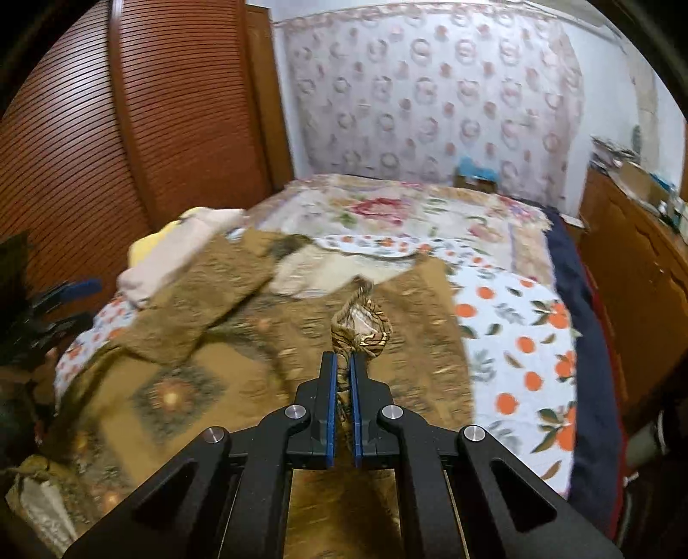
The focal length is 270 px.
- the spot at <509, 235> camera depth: 82.0 cm
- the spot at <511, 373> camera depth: 16.5 cm
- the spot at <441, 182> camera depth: 179.3 cm
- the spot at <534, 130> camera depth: 119.5 cm
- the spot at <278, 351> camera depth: 19.3 cm
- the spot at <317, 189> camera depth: 125.9 cm
